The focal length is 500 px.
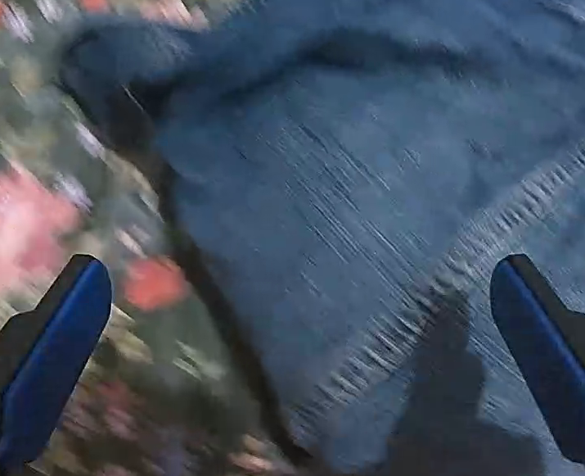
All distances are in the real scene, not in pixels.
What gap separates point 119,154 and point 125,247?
0.047 m

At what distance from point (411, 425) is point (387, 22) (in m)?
0.142

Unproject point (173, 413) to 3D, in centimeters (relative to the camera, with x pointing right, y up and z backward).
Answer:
(-5.2, -8.1, -21.3)

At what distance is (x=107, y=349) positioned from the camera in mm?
219

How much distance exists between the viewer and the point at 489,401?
0.452ft

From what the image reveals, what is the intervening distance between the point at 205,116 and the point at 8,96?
4.78 inches

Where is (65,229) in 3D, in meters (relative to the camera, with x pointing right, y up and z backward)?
(-0.110, 0.000, -0.228)

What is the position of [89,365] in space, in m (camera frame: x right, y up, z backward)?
(-0.092, -0.062, -0.215)

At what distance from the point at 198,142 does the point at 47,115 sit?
0.102 m

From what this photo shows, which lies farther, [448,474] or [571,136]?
[571,136]

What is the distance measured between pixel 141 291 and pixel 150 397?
2.02 inches

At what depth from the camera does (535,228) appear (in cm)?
15.4

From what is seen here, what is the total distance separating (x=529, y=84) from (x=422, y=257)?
0.279ft

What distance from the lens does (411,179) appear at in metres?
0.162

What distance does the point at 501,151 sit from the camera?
164mm

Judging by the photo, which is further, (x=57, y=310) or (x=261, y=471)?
(x=261, y=471)

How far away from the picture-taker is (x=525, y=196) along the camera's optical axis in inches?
6.19

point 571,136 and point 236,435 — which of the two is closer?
point 571,136

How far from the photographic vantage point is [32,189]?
0.223 metres

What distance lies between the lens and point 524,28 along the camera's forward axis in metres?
0.181

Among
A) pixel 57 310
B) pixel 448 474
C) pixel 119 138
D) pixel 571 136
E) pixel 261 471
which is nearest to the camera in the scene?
pixel 57 310

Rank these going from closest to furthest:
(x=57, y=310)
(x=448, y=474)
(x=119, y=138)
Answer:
(x=57, y=310) → (x=448, y=474) → (x=119, y=138)

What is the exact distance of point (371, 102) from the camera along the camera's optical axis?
0.171 metres
